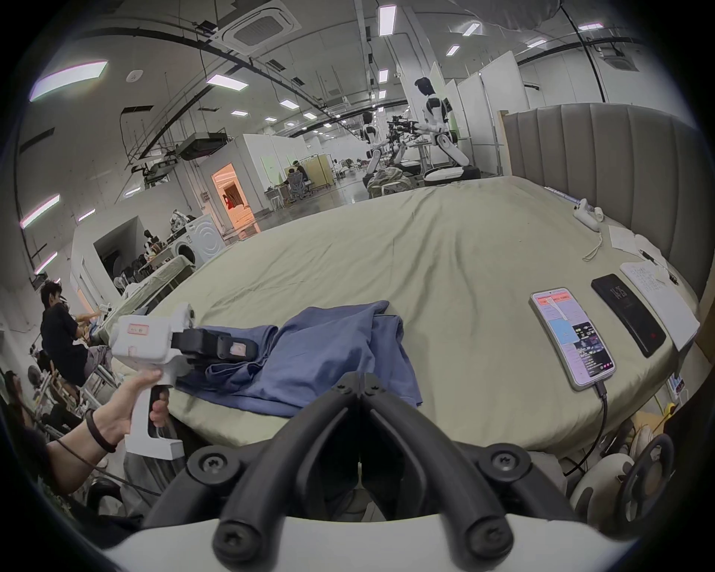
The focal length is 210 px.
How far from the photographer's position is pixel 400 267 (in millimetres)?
404

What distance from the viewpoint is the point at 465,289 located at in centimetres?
29.7

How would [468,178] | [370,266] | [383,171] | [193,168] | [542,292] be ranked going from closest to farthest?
[542,292]
[370,266]
[383,171]
[468,178]
[193,168]

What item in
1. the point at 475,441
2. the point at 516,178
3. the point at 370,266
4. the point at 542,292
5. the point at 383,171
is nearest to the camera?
the point at 475,441

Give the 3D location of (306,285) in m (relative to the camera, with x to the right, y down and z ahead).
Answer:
(-0.111, -0.003, 0.454)

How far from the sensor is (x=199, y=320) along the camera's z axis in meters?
0.473

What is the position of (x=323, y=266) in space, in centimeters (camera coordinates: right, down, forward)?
(-8.3, -4.9, 51.1)

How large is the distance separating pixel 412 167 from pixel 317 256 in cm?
476.5

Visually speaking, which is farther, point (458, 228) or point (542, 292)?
point (458, 228)

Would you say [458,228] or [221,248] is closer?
[458,228]

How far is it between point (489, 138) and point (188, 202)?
8979 mm

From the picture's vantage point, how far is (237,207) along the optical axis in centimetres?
690.8

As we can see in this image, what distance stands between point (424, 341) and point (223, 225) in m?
8.878

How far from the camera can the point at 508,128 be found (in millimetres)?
686

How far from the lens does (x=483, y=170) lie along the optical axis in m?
3.053

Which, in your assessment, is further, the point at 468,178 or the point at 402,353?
the point at 468,178

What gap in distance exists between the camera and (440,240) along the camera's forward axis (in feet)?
1.484

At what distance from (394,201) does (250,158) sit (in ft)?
24.511

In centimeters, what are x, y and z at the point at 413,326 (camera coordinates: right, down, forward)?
(7.3, 5.3, 26.9)

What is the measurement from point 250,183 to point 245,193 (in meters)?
0.458

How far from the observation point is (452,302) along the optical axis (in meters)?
0.283

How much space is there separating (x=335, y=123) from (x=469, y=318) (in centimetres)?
895.7

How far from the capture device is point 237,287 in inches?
22.68
